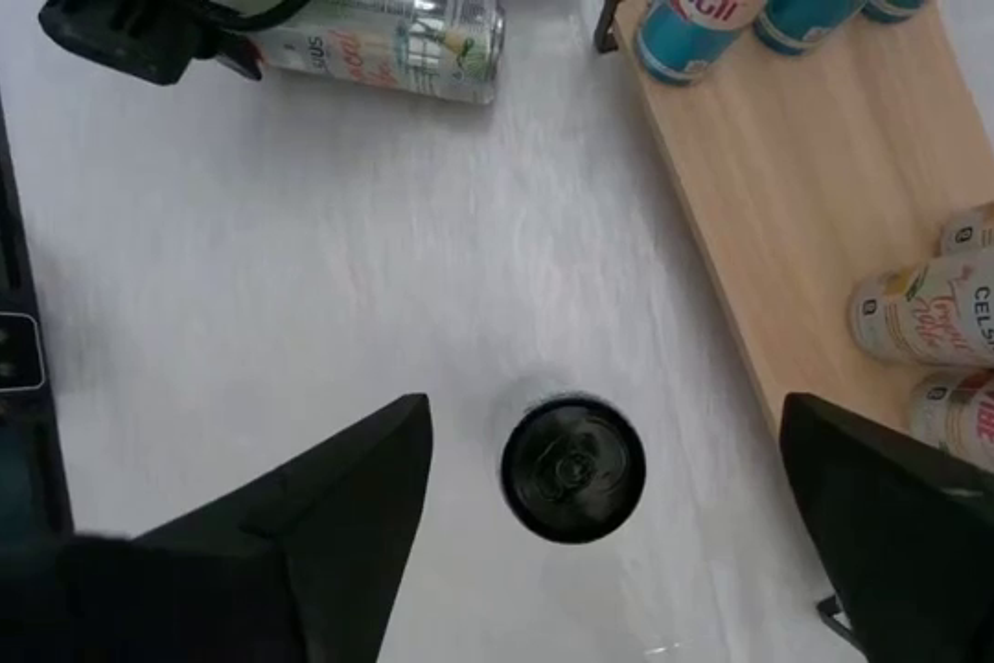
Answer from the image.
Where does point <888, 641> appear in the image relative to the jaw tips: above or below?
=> below
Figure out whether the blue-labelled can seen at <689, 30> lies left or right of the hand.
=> right
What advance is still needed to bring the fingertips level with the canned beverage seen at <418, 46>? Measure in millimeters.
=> 267 mm
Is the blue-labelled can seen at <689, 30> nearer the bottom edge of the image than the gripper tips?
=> no
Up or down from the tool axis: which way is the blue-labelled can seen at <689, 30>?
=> up
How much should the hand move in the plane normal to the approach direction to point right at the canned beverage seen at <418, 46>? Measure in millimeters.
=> 85 mm left / 87 mm up
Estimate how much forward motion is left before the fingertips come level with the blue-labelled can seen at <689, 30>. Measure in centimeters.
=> 22.6 cm
